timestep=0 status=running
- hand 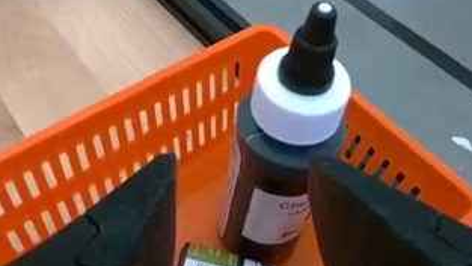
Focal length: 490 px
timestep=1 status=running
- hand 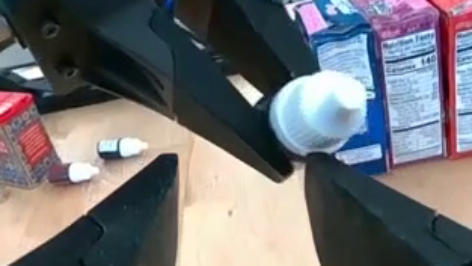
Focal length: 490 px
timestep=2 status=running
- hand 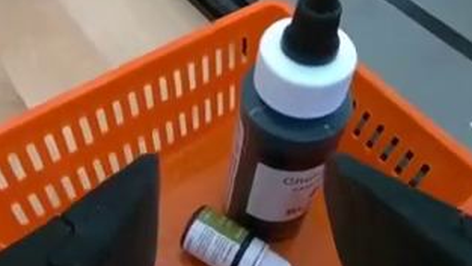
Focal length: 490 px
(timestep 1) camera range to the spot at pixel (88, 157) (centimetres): 48.4
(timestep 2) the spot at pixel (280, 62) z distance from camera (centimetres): 13.1
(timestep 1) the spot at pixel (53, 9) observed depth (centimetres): 11.3
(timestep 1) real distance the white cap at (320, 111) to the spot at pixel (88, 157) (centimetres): 41.8
